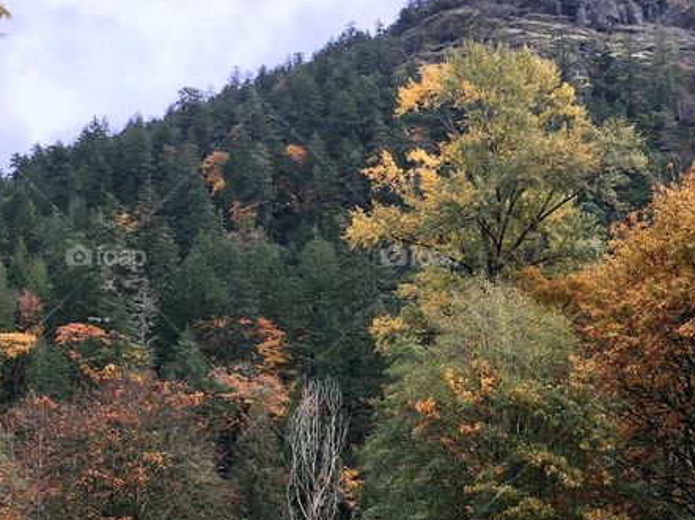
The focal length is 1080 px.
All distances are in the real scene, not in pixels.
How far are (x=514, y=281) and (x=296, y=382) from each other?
2103 centimetres

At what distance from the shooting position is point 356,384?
47878 mm

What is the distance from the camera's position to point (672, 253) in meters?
23.9

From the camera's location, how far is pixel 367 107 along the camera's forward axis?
261ft

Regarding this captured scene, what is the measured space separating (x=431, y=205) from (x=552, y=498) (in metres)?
8.89

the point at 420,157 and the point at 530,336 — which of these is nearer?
the point at 530,336

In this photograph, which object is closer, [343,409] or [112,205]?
[343,409]

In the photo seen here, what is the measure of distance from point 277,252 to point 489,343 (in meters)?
37.5

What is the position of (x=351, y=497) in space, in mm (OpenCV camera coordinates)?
(134, 7817, 35133)

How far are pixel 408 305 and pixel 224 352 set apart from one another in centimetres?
2442

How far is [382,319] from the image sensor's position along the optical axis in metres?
28.2

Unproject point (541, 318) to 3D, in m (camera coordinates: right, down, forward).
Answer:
(4.44, 1.33, 24.51)

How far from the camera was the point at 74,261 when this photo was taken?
56138 millimetres

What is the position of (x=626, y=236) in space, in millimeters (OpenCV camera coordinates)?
(6599, -551, 25449)

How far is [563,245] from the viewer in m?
28.0

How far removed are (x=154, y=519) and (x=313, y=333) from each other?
89.5ft

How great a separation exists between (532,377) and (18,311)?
38.6 metres

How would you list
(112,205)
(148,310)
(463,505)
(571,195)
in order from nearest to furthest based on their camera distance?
(463,505) → (571,195) → (148,310) → (112,205)

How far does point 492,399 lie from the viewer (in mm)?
22692

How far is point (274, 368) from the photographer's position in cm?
4999

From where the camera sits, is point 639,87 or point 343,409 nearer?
point 343,409

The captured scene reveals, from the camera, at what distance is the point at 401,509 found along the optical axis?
23.5 metres

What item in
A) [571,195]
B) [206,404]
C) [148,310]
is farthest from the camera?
[148,310]
